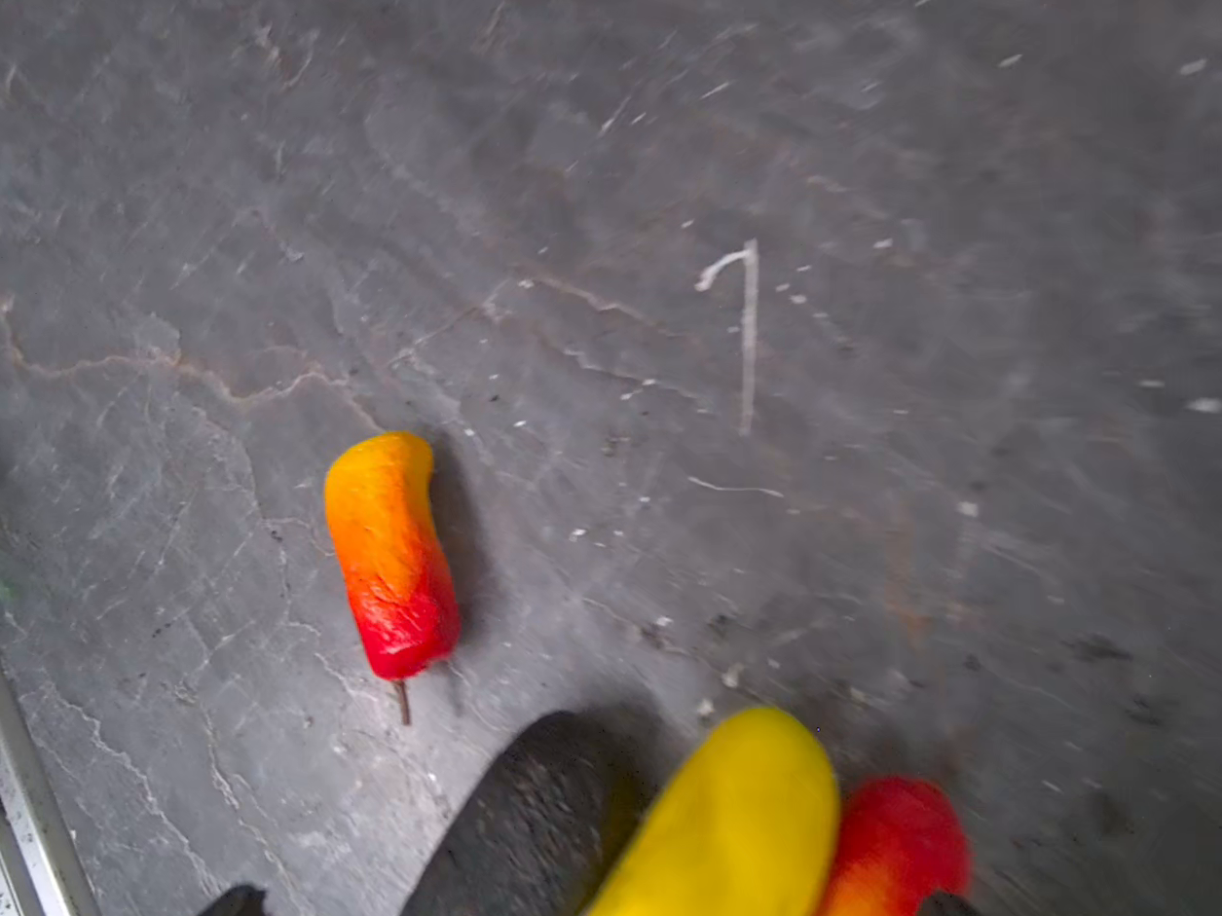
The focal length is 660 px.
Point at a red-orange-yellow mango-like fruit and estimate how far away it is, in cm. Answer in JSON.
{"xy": [397, 579], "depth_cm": 21.0}
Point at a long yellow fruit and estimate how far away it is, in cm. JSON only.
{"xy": [709, 896], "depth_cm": 16.4}
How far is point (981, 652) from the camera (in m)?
0.207
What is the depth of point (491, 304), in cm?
25.4
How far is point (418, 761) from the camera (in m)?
0.233
